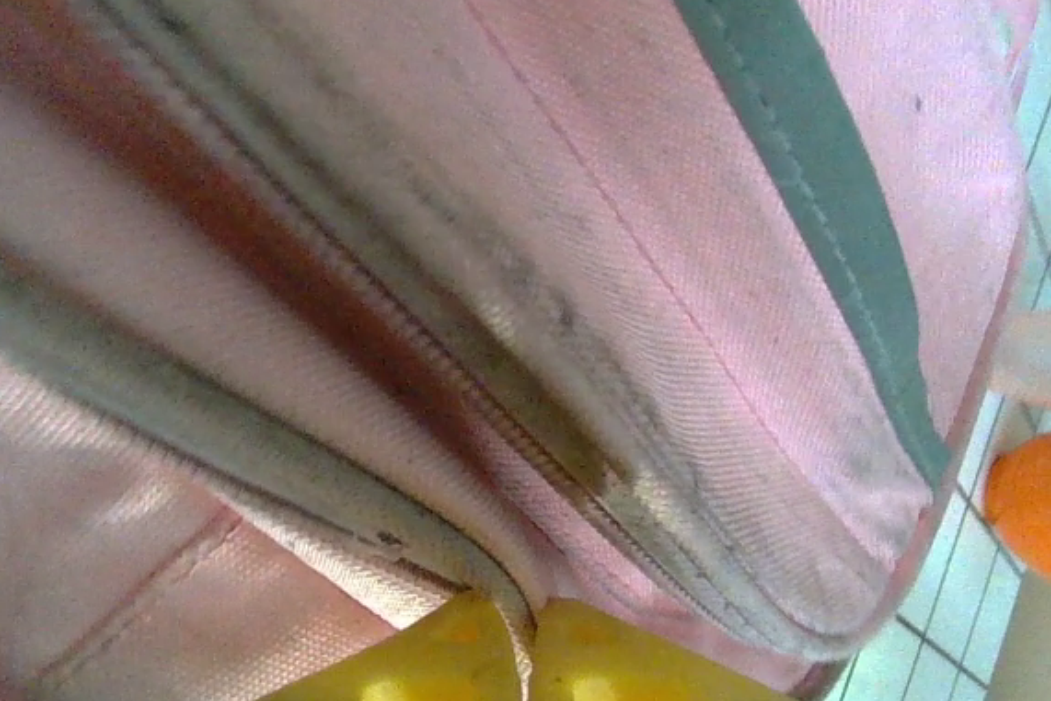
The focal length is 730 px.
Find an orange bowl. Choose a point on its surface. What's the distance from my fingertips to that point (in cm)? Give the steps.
Where the fingertips would meet: pixel (513, 635), depth ≈ 9.4 cm
Orange bowl: pixel (1040, 494), depth ≈ 48.4 cm
Forward = object depth − fingertip depth = 48.4 − 9.4 = 39.0 cm
Right of the fingertips ≈ 36.0 cm
Down from the fingertips ≈ 4.9 cm
Straight-line distance = √(forward² + right² + down²) = √(39.0² + 36.0² + 4.9²) = 53.3 cm
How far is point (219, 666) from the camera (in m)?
0.10
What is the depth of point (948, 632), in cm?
52.3
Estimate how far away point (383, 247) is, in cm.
9.4
